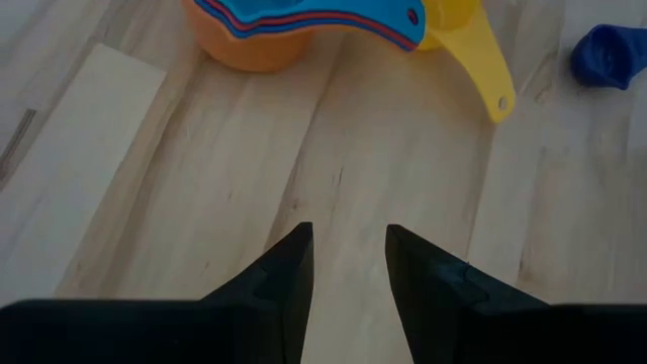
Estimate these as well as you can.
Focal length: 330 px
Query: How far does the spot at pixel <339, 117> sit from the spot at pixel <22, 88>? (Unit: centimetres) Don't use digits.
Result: Eighteen centimetres
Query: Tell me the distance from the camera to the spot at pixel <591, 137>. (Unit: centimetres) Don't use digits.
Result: Twenty-nine centimetres
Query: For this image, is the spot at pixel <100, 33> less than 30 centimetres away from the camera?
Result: Yes
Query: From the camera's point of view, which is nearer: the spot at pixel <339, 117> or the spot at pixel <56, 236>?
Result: The spot at pixel <56, 236>
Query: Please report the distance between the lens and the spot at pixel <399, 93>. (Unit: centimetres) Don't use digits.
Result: Twenty-four centimetres
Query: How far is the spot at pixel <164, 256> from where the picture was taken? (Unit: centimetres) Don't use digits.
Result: Eighteen centimetres
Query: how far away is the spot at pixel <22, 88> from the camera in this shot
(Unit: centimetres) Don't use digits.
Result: Eighteen centimetres
